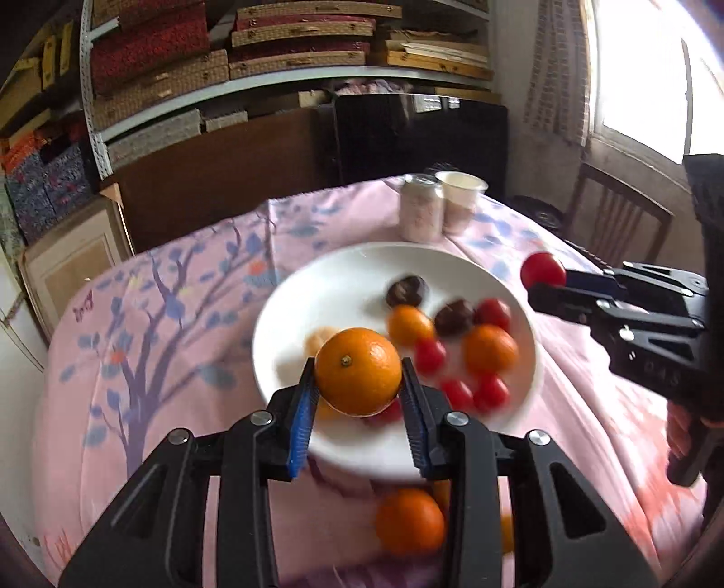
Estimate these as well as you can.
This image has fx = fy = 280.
How far is the white plate from me, looking through this camera (centimeters)?
30.5 cm
how wide the orange @ 358,366 is (centimeters)?
3.4 cm
The red tomato @ 541,266 or the orange @ 358,366: which one is nearer the camera?
the orange
What is the direct line distance between the orange @ 358,366 and the white plate @ 340,291 (centimeters)?
20.8 cm
